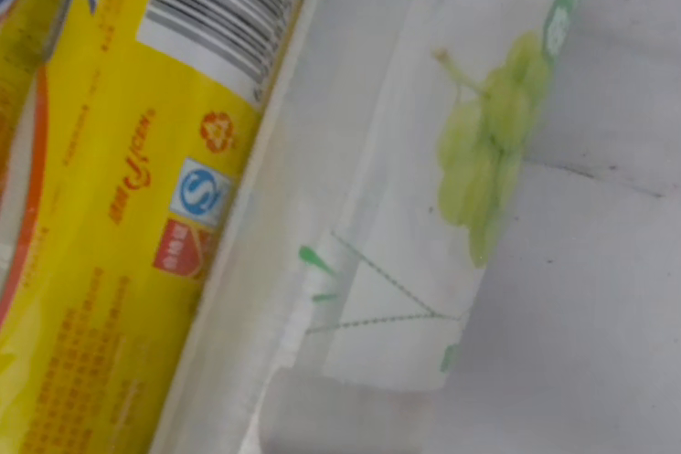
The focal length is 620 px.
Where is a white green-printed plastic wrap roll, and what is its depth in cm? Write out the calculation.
Position in the image: (343, 343)
Endpoints: (214, 273), (452, 356)
Size in pixels = sqrt((452 - 214)^2 + (356 - 273)^2) = 252 px
Physical size ≈ 4.2 cm
Distance = focal length * physical size / size in pixels = 620 * 4.2 / 252 = 10.3 cm
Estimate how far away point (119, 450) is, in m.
0.108
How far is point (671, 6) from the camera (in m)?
0.142
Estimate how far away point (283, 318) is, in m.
0.096
